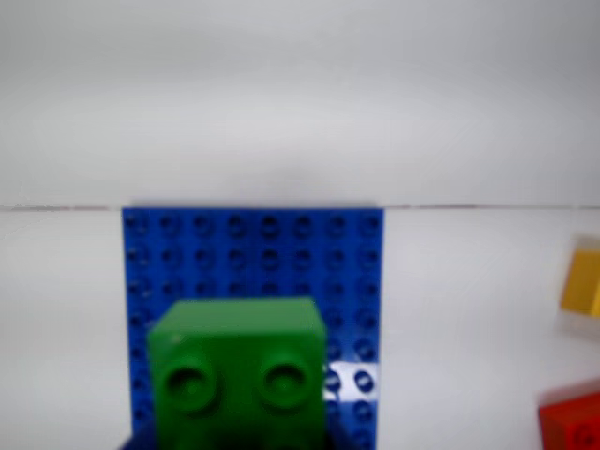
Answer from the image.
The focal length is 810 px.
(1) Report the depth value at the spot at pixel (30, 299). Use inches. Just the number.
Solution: 14
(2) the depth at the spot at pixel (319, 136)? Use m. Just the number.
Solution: 0.36
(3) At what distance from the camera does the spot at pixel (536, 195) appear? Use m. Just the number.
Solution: 0.36
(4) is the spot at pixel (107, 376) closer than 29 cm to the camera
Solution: No
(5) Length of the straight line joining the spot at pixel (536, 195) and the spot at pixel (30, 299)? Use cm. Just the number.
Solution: 23
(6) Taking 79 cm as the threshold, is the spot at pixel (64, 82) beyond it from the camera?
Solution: No
